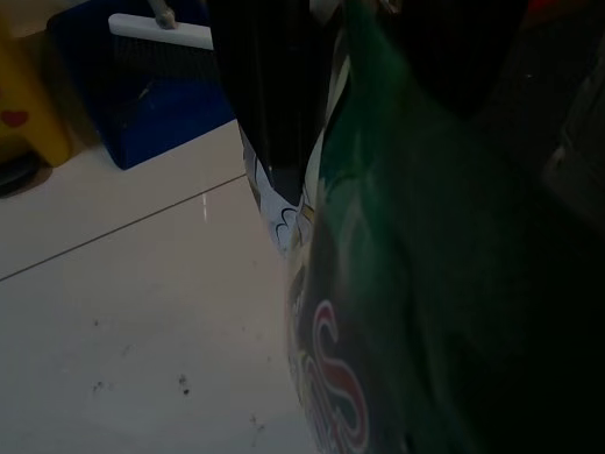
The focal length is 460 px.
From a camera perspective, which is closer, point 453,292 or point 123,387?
point 453,292

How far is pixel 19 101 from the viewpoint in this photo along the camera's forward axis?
52.8cm

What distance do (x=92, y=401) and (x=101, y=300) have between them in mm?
108

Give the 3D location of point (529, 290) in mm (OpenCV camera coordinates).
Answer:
(28, 8, 55)

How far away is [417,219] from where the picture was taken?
0.217ft

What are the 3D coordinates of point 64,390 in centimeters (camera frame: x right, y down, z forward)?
(-24.7, 17.0, 46.9)

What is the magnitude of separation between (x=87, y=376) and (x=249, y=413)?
0.175m

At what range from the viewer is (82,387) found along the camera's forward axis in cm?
47.1

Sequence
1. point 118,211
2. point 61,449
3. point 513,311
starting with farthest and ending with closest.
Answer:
point 118,211 > point 61,449 > point 513,311

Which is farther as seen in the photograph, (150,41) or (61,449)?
(150,41)

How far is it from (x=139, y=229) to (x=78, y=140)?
0.164 meters

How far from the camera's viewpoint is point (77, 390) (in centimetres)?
46.9

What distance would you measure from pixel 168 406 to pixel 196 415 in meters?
0.030

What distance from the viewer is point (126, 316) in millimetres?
506

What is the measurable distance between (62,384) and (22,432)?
0.181 ft

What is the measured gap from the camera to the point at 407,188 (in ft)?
0.221

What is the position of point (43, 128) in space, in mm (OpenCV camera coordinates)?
(-315, -119, 566)

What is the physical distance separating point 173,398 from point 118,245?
0.195 metres

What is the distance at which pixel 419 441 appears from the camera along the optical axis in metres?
0.066

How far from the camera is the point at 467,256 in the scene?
0.200ft

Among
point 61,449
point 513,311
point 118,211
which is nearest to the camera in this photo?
point 513,311

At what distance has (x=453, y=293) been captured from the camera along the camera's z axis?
61mm

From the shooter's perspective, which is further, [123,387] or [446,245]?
[123,387]
